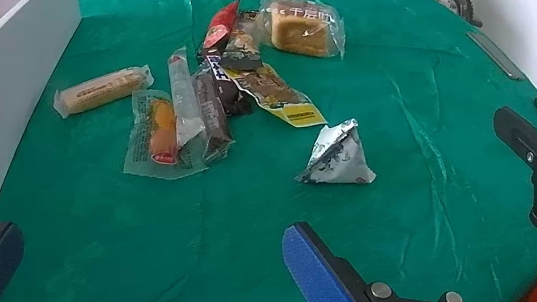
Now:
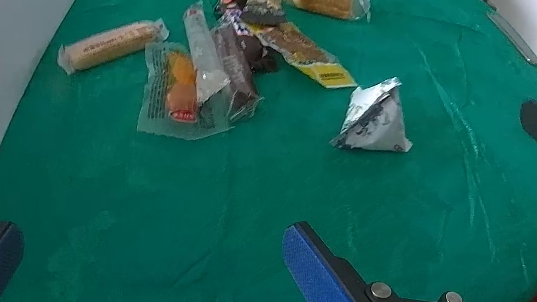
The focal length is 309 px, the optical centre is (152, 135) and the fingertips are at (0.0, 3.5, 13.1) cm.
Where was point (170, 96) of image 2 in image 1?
[153, 140]
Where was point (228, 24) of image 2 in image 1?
[208, 70]
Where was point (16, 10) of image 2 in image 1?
[15, 58]
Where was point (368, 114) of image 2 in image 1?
[330, 153]
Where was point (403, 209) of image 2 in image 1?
[362, 235]
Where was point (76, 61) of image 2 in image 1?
[70, 106]
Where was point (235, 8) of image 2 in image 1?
[215, 53]
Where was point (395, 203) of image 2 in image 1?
[355, 230]
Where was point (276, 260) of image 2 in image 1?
[243, 281]
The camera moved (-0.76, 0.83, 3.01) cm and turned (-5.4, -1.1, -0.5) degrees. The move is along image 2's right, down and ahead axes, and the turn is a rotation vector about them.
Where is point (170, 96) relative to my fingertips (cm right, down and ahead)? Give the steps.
Match in image 1: (153, 140)
Lens distortion: small
Corrected for the turn = (153, 140) rotated by (5.4, 1.1, 0.5) degrees = (159, 111)
Shift in y = 111 - 96 = 15 px
Pixels from centre = 111 - 135 = -24 px
Depth = (focal length × move down - pixels from centre × move ahead) / shift = (309 × 0.83 - (-24) × 3.01) / 15 = (256.47 - (-72.24)) / 15 = 328.71 / 15 = 21.9 cm
Right of the camera = (x - centre x) × depth / focal length = (170 - 152) × 21.9 / 309 = 1.3 cm
Down from the camera = (y - centre y) × depth / focal length = (96 - 135) × 21.9 / 309 = -2.8 cm
Offset = (right, down, depth) - fingertips = (1.3, -2.8, 21.9) - (0.0, 3.5, 13.1) = (1.3, -6.3, 8.8) cm
Between the fingers? no
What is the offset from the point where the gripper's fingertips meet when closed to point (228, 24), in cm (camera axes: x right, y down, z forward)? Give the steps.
Match in image 1: (208, 70)
Lens distortion: too large to triangulate
Estimated depth ≈ 26.4 cm
Right of the camera ≈ 7.0 cm
Down from the camera ≈ -10.2 cm
Offset = (right, down, depth) - fingertips = (7.0, -10.2, 26.4) - (0.0, 3.5, 13.1) = (7.0, -13.7, 13.3) cm
Between the fingers? no
